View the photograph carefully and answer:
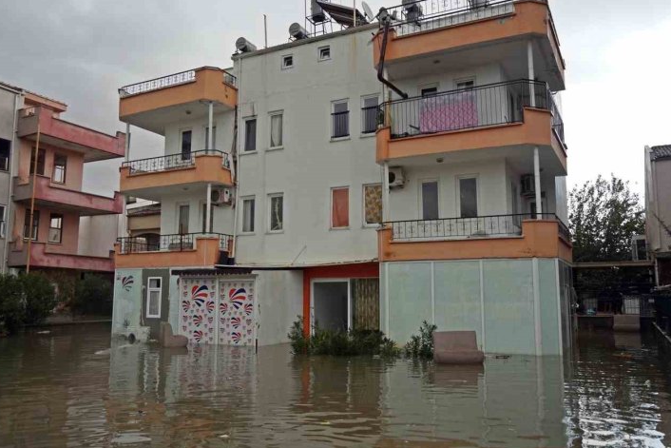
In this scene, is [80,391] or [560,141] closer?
[80,391]

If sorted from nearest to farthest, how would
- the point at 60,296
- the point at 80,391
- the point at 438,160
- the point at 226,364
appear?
the point at 80,391
the point at 226,364
the point at 438,160
the point at 60,296

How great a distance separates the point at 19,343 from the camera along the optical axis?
20.7 m

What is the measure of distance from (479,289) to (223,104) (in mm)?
12848

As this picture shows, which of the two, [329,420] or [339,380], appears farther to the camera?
[339,380]

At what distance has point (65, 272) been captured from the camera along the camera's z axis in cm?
3207

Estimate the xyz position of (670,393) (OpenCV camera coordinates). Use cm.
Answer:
(583, 294, 1041)

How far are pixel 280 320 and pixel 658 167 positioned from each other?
21968 mm

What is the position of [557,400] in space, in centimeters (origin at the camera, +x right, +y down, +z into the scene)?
(363, 290, 976)

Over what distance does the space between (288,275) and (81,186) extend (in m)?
17.9

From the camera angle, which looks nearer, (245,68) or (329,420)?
(329,420)

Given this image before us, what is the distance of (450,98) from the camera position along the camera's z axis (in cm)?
1884

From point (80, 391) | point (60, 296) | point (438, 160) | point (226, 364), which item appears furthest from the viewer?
point (60, 296)

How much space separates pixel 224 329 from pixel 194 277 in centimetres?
226

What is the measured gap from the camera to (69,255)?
30.7 m

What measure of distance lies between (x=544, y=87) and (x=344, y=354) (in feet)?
32.7

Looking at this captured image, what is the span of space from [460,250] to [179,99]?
13183 millimetres

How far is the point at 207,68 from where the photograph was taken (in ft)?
76.1

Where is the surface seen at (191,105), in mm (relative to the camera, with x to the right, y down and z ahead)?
(-5831, -4811, 23777)

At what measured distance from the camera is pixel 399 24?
19.2 metres

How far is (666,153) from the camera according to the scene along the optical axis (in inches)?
1215

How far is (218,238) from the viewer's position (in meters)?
22.7

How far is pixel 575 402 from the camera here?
9597 mm
